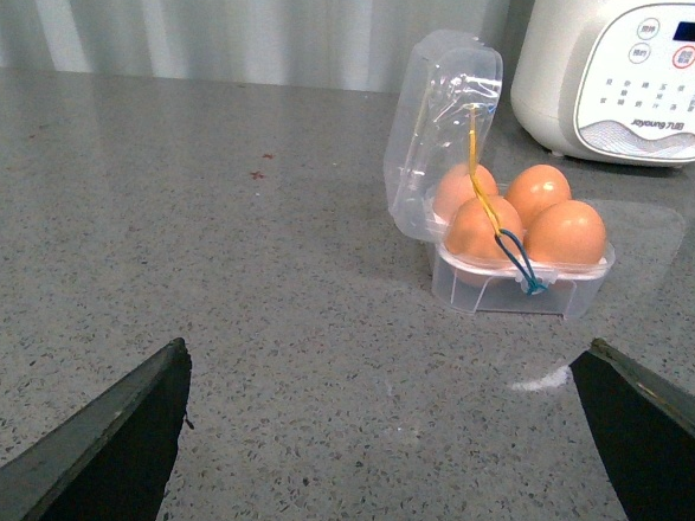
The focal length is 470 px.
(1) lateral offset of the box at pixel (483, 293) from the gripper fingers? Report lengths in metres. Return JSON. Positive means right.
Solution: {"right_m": 0.07}
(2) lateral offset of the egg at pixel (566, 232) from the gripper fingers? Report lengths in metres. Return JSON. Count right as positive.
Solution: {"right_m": 0.11}
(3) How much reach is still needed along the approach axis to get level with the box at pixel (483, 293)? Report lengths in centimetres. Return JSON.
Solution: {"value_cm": 14}
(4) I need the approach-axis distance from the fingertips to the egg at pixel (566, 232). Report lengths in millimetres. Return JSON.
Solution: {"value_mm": 144}
